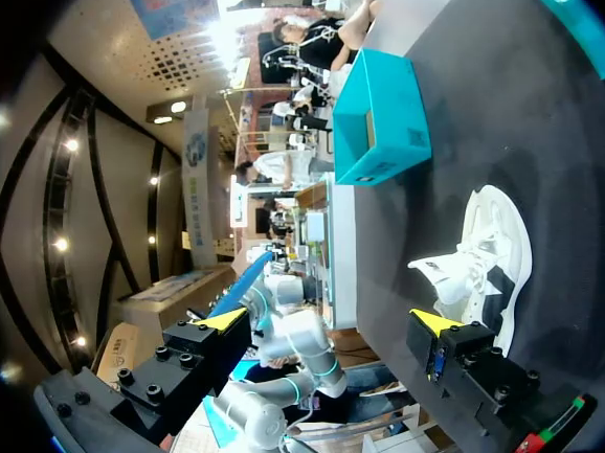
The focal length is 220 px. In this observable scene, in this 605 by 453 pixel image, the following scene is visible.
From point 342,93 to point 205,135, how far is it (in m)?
6.766

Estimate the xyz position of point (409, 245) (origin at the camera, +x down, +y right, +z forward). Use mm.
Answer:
(48, 278, 524)

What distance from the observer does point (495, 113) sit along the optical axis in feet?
0.690

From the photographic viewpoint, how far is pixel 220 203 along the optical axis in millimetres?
6920

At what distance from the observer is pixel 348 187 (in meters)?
1.486

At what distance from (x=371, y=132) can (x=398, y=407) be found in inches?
60.56

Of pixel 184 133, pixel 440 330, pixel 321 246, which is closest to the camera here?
pixel 440 330

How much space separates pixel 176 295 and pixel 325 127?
19.137 ft

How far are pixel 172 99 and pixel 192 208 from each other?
3706 mm

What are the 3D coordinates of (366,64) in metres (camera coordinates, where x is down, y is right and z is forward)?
(-0.383, 0.136, 0.397)

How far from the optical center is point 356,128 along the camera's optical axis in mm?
767

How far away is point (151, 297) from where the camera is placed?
4.970 metres

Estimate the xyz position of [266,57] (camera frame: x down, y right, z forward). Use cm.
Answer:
(-428.0, -106.2, 432.3)

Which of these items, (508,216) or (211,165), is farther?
(211,165)

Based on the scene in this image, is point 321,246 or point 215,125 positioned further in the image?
point 215,125

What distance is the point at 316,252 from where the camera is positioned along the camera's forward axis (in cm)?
171.1

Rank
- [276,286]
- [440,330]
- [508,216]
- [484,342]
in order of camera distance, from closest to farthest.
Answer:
[484,342], [440,330], [508,216], [276,286]

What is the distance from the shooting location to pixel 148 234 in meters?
5.891

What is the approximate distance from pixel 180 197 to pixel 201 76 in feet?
14.365

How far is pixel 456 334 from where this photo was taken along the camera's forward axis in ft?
0.199

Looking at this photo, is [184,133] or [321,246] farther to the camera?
[184,133]

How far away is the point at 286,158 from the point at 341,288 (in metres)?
1.320

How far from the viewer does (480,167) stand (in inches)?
10.56
